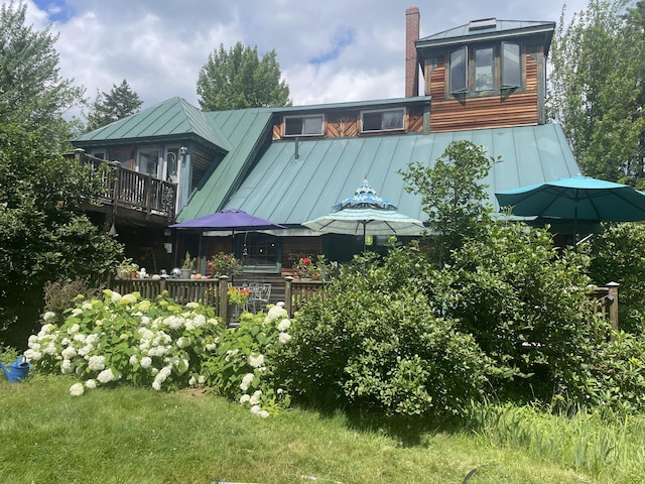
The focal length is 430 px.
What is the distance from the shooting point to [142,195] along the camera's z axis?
11828 mm

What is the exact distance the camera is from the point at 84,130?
108 feet

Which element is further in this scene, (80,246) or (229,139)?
(229,139)

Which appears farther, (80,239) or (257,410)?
(80,239)

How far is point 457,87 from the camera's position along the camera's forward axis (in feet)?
48.6

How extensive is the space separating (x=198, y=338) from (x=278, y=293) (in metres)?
5.50

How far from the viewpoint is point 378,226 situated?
1027 centimetres

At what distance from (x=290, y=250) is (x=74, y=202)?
245 inches

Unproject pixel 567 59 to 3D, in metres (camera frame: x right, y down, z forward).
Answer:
(12.22, -9.06, 21.59)

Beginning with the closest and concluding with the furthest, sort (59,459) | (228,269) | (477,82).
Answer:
(59,459)
(228,269)
(477,82)

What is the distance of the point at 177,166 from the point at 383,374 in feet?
38.0

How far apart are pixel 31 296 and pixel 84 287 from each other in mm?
864

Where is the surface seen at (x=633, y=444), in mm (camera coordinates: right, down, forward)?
(2612, 1698, 3645)

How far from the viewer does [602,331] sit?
4.45 meters

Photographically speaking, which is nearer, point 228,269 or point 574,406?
point 574,406

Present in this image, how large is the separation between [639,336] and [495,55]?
11625 mm

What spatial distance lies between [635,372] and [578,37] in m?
22.4

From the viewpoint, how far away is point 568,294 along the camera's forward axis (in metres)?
4.20

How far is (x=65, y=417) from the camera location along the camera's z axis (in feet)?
13.1

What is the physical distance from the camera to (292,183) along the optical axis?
45.1 ft

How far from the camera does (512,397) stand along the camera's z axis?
4.40m

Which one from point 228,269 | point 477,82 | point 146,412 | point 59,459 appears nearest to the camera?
point 59,459

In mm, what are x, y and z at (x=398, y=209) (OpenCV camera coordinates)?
(2040, -878, 11633)
